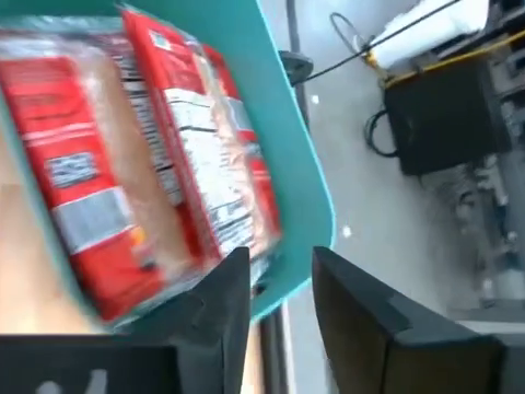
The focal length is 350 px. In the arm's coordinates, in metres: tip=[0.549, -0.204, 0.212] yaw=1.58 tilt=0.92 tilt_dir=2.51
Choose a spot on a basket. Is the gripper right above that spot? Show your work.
Basket: at (225, 22)
Going straight down, the gripper lands at: (134, 288)
Offset right in the image ≈ 0.045 m
Offset up in the image ≈ 0.215 m
Image right, in the arm's axes = (cos(yaw), sin(yaw)) = (cos(1.58), sin(1.58)) = (-0.009, 1.000)
Image up, in the arm's axes = (-sin(yaw), cos(yaw)) = (-1.000, -0.009)
Move = offset right × image right + offset up × image up = 0.045 × (-0.009, 1.000) + 0.215 × (-1.000, -0.009) = (-0.215, 0.043) m
Target = tip + move = (0.549, -0.204) + (-0.215, 0.043) = (0.334, -0.161) m
Length of the move = √((-0.215)² + 0.043²) = 0.219 m
Lined up (within 0.02 m)? 0.219 ≥ 0.02, so no
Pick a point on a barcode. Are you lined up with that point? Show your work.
Barcode: at (92, 218)
Going straight down, the gripper lands at: (134, 288)
Offset right in the image ≈ -0.029 m
Offset up in the image ≈ 0.037 m
Image right, in the arm's axes = (cos(yaw), sin(yaw)) = (cos(1.58), sin(1.58)) = (-0.009, 1.000)
Image up, in the arm's axes = (-sin(yaw), cos(yaw)) = (-1.000, -0.009)
Move = offset right × image right + offset up × image up = -0.029 × (-0.009, 1.000) + 0.037 × (-1.000, -0.009) = (-0.037, -0.029) m
Target = tip + move = (0.549, -0.204) + (-0.037, -0.029) = (0.512, -0.233) m
Length of the move = √((-0.037)² + (-0.029)²) = 0.047 m
Lined up (within 0.02 m)? 0.047 ≥ 0.02, so no
